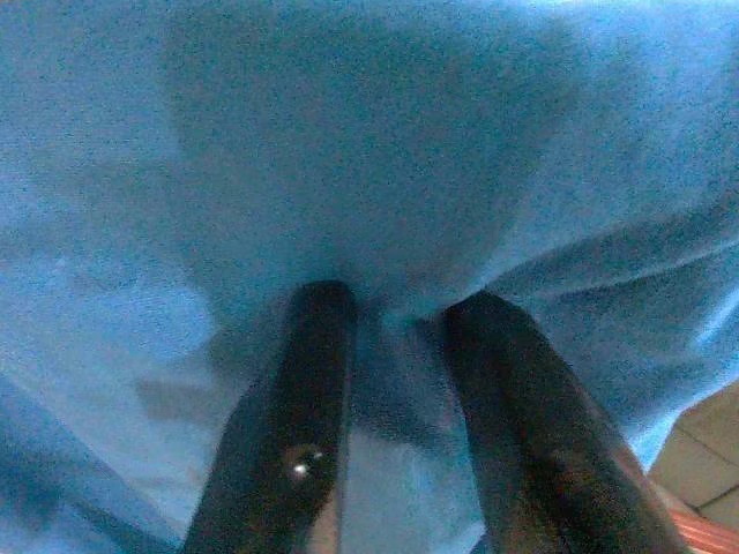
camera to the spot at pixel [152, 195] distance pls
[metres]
0.083 metres or so.
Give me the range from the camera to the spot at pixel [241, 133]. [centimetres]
I'd estimate 7.3 centimetres.
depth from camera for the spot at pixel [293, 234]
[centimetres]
It's roughly 8.7 centimetres from the lens.
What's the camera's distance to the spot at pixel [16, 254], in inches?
Roughly 3.6 inches from the viewpoint.
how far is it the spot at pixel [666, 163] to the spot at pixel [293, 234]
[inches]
Just about 2.4 inches.
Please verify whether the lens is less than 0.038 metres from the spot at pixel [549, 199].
nope
